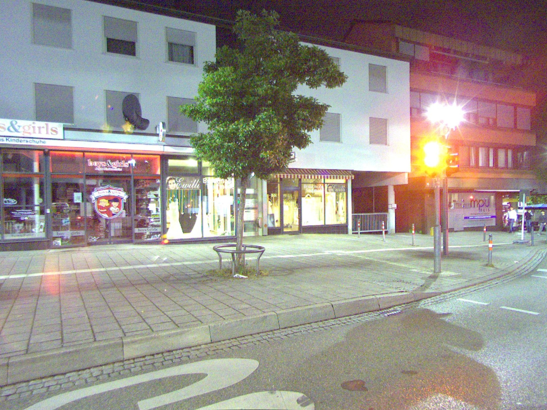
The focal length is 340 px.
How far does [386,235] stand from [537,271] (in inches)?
342

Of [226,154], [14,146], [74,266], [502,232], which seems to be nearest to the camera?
[226,154]

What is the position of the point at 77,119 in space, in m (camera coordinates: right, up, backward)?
(-7.87, 3.30, -13.09)

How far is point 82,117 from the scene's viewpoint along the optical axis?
13199 millimetres

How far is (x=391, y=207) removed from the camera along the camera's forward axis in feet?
71.9

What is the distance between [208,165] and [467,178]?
19336mm

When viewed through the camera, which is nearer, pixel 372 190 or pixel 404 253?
pixel 404 253

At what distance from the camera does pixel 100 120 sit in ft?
44.2

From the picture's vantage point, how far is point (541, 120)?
30347mm

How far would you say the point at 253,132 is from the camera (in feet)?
20.9

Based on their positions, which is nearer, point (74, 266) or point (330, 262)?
point (74, 266)

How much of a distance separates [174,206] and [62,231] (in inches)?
148

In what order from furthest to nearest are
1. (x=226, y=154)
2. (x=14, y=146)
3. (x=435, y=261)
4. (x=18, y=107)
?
(x=18, y=107)
(x=14, y=146)
(x=435, y=261)
(x=226, y=154)

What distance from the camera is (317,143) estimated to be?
18.0m

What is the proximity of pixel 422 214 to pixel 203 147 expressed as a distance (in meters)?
18.9

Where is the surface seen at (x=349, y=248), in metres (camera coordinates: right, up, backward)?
(2.66, -1.48, -12.06)

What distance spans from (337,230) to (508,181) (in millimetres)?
12894

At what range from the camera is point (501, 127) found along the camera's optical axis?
26013mm

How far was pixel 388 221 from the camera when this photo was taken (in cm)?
2196

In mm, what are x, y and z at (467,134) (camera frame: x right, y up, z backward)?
(13622, 4765, -24498)

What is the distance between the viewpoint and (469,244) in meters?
15.2

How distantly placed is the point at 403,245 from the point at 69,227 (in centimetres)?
1298

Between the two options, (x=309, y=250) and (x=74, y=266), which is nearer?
(x=74, y=266)
